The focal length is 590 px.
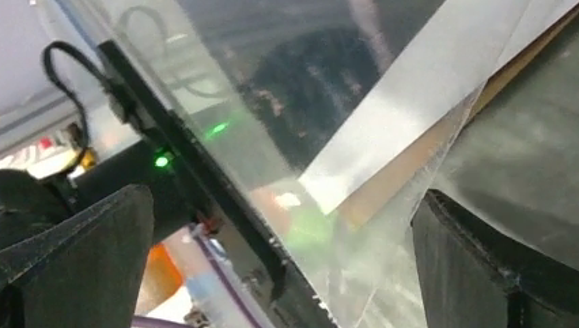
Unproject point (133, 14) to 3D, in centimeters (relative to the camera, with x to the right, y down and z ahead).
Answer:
(-8.5, -8.2, 32.0)

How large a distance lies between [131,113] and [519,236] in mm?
314

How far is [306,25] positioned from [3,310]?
0.370 feet

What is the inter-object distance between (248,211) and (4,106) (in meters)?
0.473

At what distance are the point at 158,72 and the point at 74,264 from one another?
254mm

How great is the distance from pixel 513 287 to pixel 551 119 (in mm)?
45

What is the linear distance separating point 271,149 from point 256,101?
26mm

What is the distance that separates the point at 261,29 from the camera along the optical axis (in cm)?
19.1

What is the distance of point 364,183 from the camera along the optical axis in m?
0.190

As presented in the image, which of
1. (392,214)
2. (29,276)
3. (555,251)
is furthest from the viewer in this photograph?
(392,214)

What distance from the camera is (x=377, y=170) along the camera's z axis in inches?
7.04

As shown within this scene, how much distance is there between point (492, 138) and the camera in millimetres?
129

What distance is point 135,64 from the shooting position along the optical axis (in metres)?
0.379

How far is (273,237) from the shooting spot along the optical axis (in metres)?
0.323

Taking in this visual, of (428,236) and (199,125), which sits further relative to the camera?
(199,125)

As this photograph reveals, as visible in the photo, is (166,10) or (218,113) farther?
(218,113)

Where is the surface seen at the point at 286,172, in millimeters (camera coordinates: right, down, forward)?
(-1, 3, 251)

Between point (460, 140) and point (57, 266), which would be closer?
point (57, 266)

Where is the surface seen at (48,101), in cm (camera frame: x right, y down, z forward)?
(-28.9, -7.6, 71.0)

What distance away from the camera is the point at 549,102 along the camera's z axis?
110 mm

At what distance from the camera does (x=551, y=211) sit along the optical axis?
127 millimetres

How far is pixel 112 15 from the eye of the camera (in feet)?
1.190

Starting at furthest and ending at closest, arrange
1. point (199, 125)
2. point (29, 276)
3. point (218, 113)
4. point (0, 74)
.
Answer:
1. point (0, 74)
2. point (199, 125)
3. point (218, 113)
4. point (29, 276)
